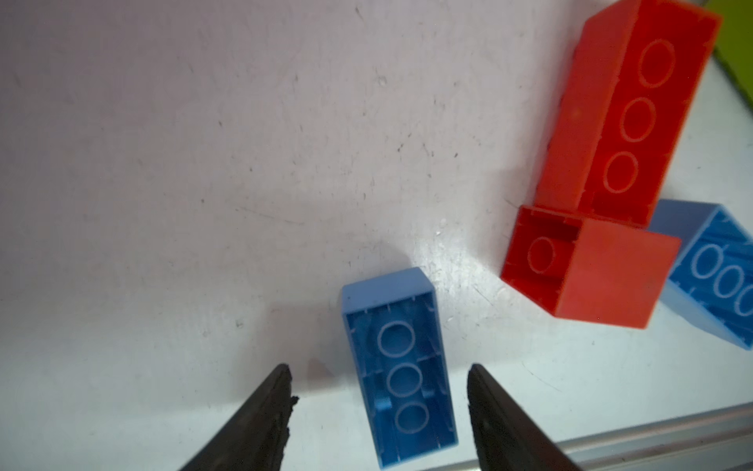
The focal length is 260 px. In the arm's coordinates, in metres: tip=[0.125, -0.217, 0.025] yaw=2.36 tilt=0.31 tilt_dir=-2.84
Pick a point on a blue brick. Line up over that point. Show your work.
Blue brick: pixel (391, 310)
Spot straight below the gripper: (376, 382)
Gap right in the picture ≈ 0.005 m
Gap up in the picture ≈ 0.026 m
Picture right, in the arm's axes = (cos(yaw), sin(yaw)) = (cos(2.36), sin(2.36)) = (-0.710, 0.704)
Picture up, in the arm's axes = (-sin(yaw), cos(yaw)) = (-0.704, -0.710)
Move = gap right * picture right + gap up * picture up = 0.005 * (-0.710, 0.704) + 0.026 * (-0.704, -0.710) = (-0.022, -0.015) m
New position = tip + move = (0.125, -0.217) + (-0.022, -0.015) = (0.103, -0.232) m
Distance to move = sqrt((-0.022)^2 + (-0.015)^2) = 0.027 m
Lined up to begin with (within 0.02 m)? 0.027 >= 0.02, so no
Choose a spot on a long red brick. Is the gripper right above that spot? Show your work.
Long red brick: pixel (624, 122)
Spot straight below the gripper: (376, 382)
Gap right in the picture ≈ 0.087 m
Gap up in the picture ≈ 0.086 m
Picture right, in the arm's axes = (cos(yaw), sin(yaw)) = (cos(2.36), sin(2.36)) = (-0.710, 0.704)
Picture up, in the arm's axes = (-sin(yaw), cos(yaw)) = (-0.704, -0.710)
Move = gap right * picture right + gap up * picture up = 0.087 * (-0.710, 0.704) + 0.086 * (-0.704, -0.710) = (-0.122, 0.000) m
New position = tip + move = (0.125, -0.217) + (-0.122, 0.000) = (0.003, -0.217) m
Distance to move = sqrt((-0.122)^2 + 0.000^2) = 0.122 m
Lined up (within 0.02 m)? 0.122 >= 0.02, so no
